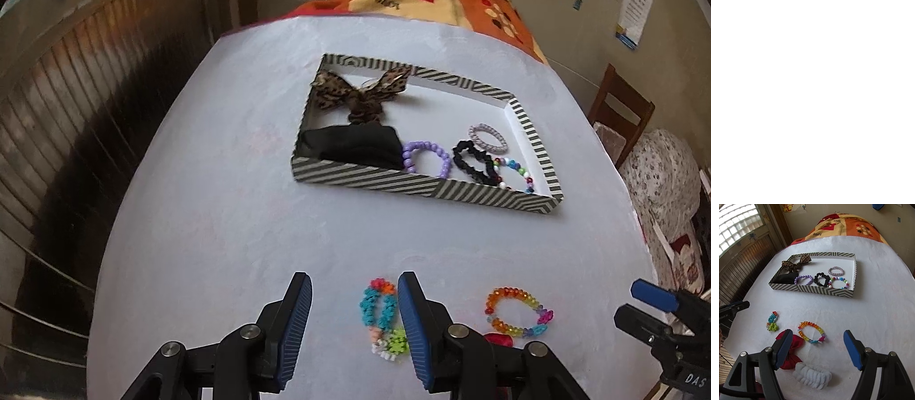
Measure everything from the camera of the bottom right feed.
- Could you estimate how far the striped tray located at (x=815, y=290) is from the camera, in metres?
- 0.288 m
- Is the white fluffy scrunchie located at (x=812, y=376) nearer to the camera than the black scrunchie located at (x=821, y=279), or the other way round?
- the white fluffy scrunchie
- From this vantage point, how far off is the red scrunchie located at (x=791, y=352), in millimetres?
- 204 mm
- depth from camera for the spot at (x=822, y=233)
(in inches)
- 18.5 in
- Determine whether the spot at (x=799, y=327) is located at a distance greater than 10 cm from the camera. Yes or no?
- yes
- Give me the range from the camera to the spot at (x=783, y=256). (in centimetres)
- 51.1 cm
